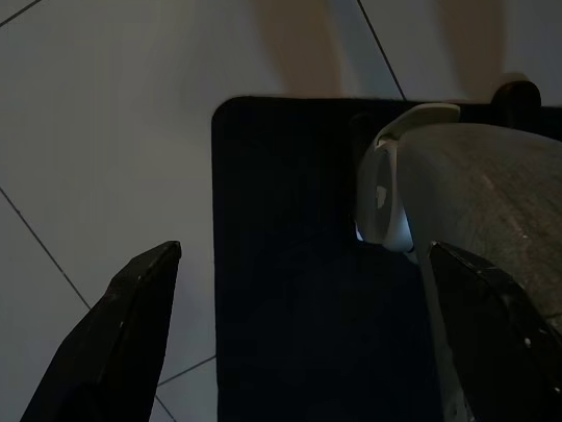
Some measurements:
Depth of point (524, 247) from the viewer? 11.4 cm
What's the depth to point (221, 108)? 59.4 cm
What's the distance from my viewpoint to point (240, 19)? 56.6 cm
